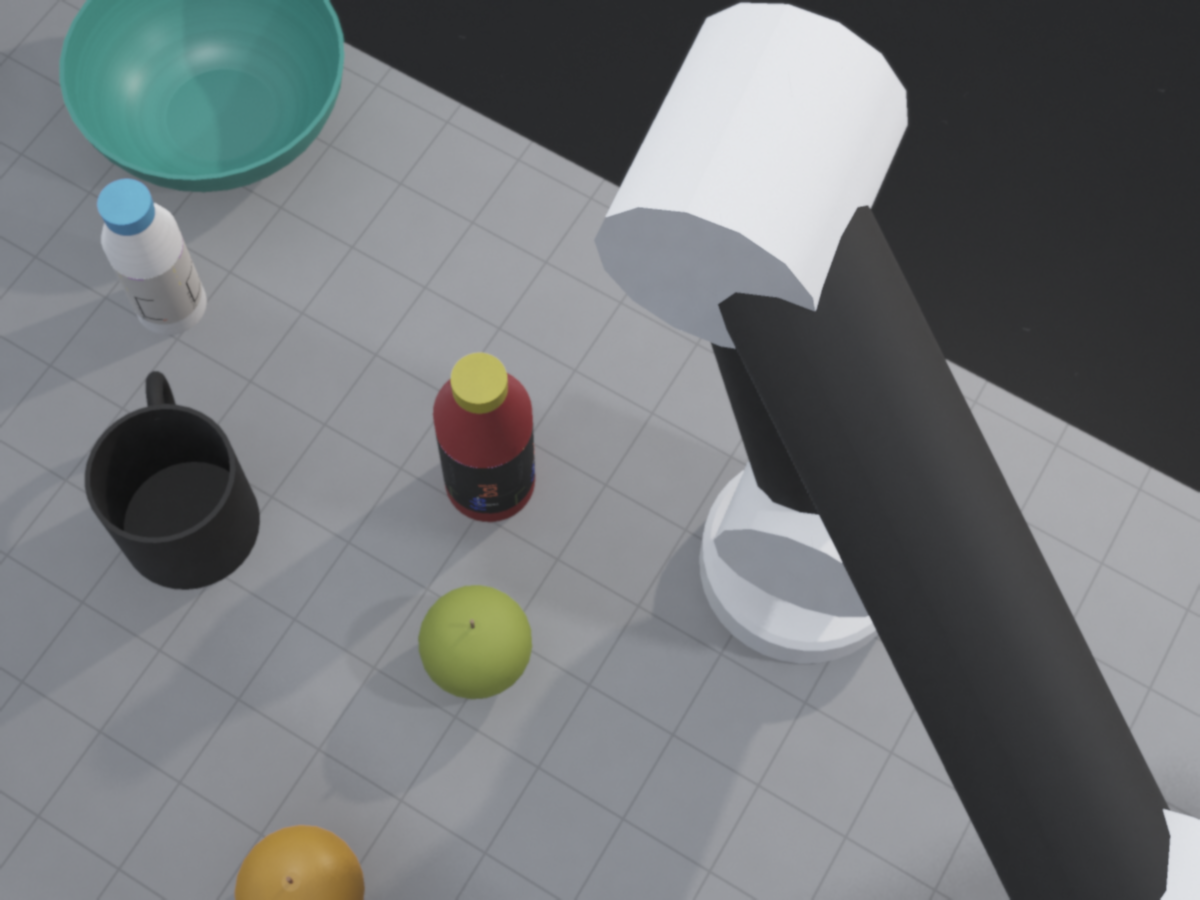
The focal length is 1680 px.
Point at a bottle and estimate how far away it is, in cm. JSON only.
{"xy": [150, 259], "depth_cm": 98.2}
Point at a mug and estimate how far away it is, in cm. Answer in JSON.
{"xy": [172, 492], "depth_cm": 101.9}
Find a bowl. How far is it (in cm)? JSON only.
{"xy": [202, 85], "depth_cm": 113.3}
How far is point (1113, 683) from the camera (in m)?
0.988
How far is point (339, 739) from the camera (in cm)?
96.6
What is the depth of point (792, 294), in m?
0.629
